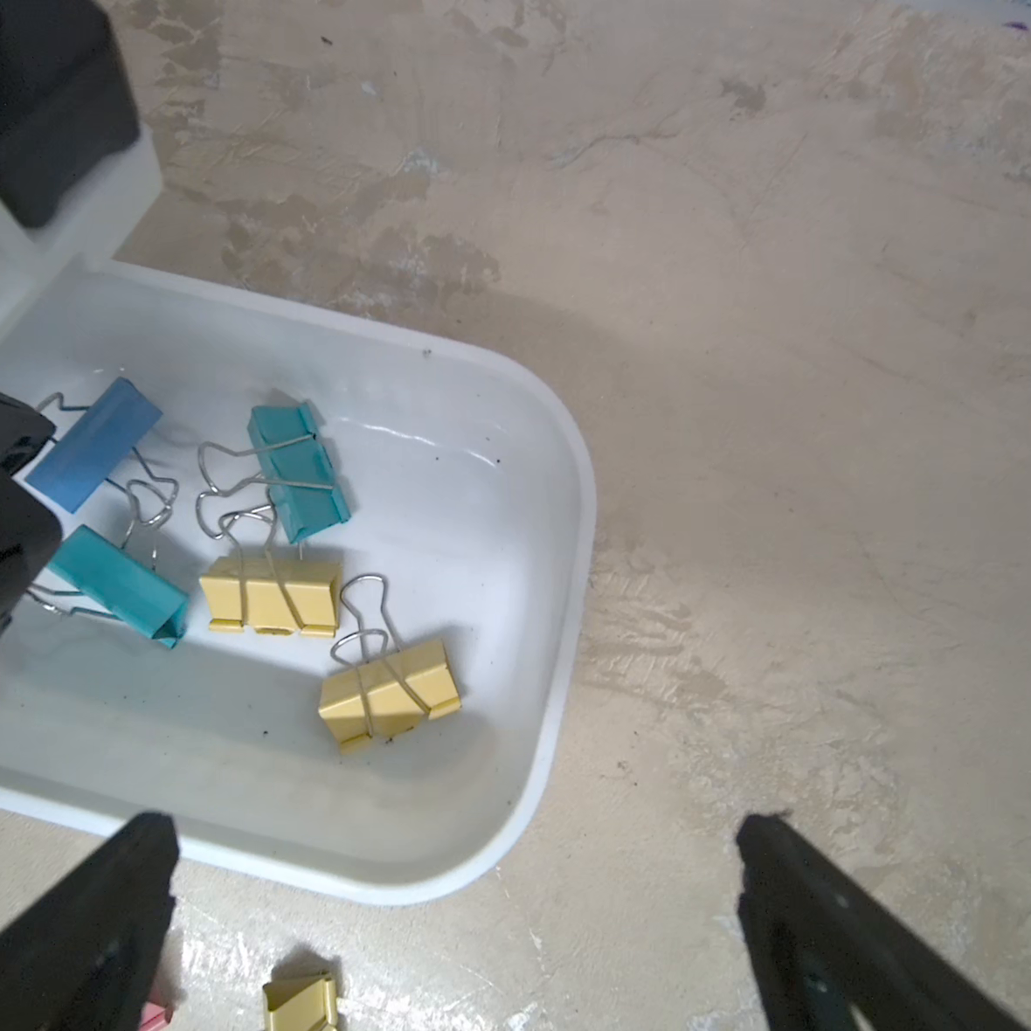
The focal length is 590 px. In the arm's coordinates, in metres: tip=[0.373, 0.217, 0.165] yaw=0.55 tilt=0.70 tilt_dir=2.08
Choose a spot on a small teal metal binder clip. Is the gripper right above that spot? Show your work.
Small teal metal binder clip: pixel (295, 467)
Where the gripper would land: (450, 743)
Gap right in the picture ≈ -0.065 m
Gap up in the picture ≈ 0.103 m
Picture right, in the arm's axes = (cos(yaw), sin(yaw)) = (cos(0.55), sin(0.55)) = (0.853, 0.523)
Picture up, in the arm's axes = (-sin(yaw), cos(yaw)) = (-0.523, 0.853)
Move = gap right · picture right + gap up · picture up = -0.065 · (0.853, 0.523) + 0.103 · (-0.523, 0.853) = (-0.109, 0.054) m
Target = tip + move = (0.373, 0.217) + (-0.109, 0.054) = (0.264, 0.271) m
Distance to move = √((-0.109)² + 0.054²) = 0.122 m
Lined up (within 0.02 m)? 0.122 ≥ 0.02, so no
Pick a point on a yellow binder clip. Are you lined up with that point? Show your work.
Yellow binder clip: pixel (278, 595)
Where the gripper would land: (450, 743)
Gap right in the picture ≈ -0.069 m
Gap up in the picture ≈ 0.054 m
Picture right, in the arm's axes = (cos(yaw), sin(yaw)) = (cos(0.55), sin(0.55)) = (0.853, 0.523)
Picture up, in the arm's axes = (-sin(yaw), cos(yaw)) = (-0.523, 0.853)
Move = gap right · picture right + gap up · picture up = -0.069 · (0.853, 0.523) + 0.054 · (-0.523, 0.853) = (-0.087, 0.010) m
Target = tip + move = (0.373, 0.217) + (-0.087, 0.010) = (0.286, 0.227) m
Distance to move = √((-0.087)² + 0.010²) = 0.088 m
Lined up (within 0.02 m)? 0.088 ≥ 0.02, so no
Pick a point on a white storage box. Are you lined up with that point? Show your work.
White storage box: pixel (97, 726)
Where the gripper would land: (450, 743)
Gap right in the picture ≈ -0.143 m
Gap up in the picture ≈ 0.006 m
Picture right, in the arm's axes = (cos(yaw), sin(yaw)) = (cos(0.55), sin(0.55)) = (0.853, 0.523)
Picture up, in the arm's axes = (-sin(yaw), cos(yaw)) = (-0.523, 0.853)
Move = gap right · picture right + gap up · picture up = -0.143 · (0.853, 0.523) + 0.006 · (-0.523, 0.853) = (-0.125, -0.070) m
Target = tip + move = (0.373, 0.217) + (-0.125, -0.070) = (0.248, 0.147) m
Distance to move = √((-0.125)² + (-0.070)²) = 0.143 m
Lined up (within 0.02 m)? 0.143 ≥ 0.02, so no
